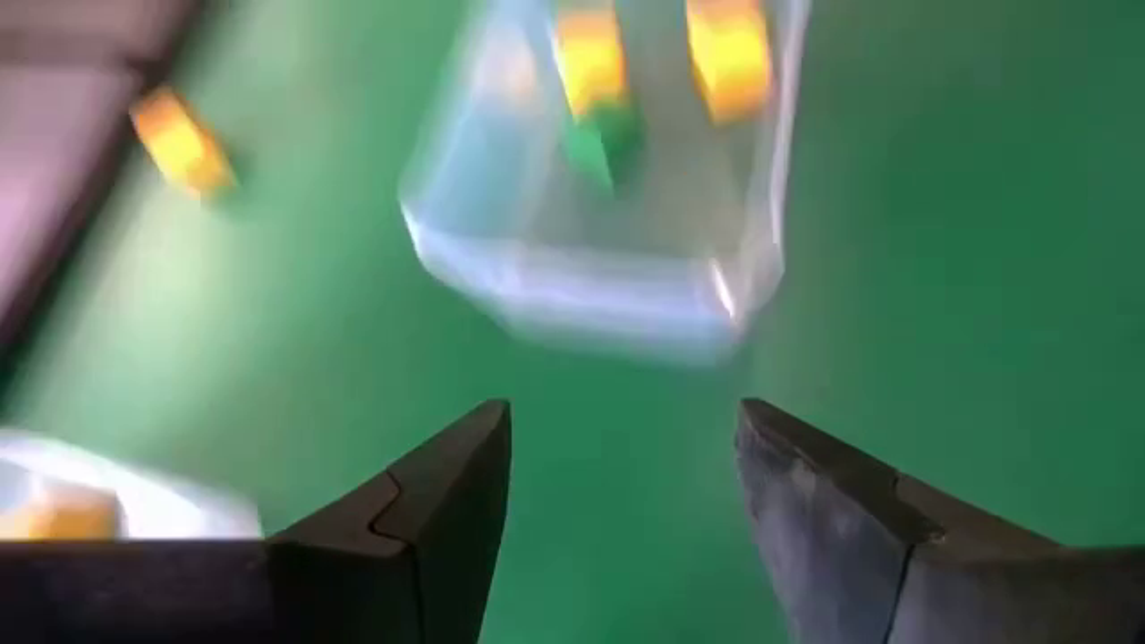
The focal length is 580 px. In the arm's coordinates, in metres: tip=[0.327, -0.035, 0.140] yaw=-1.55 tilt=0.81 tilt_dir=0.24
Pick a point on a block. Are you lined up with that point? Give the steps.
Block: at (729, 47)
Spot straight below the gripper: (679, 518)
Gap right in the picture ≈ 0.042 m
Gap up in the picture ≈ 0.211 m
Picture right, in the arm's axes = (cos(yaw), sin(yaw)) = (cos(-1.55), sin(-1.55)) = (0.021, -1.000)
Picture up, in the arm's axes = (-sin(yaw), cos(yaw)) = (1.000, 0.021)
Move = gap right · picture right + gap up · picture up = 0.042 · (0.021, -1.000) + 0.211 · (1.000, 0.021) = (0.212, -0.038) m
Target = tip + move = (0.327, -0.035) + (0.212, -0.038) = (0.539, -0.073) m
Length of the move = √(0.212² + (-0.038)²) = 0.215 m
Lined up (within 0.02 m)? 0.215 ≥ 0.02, so no
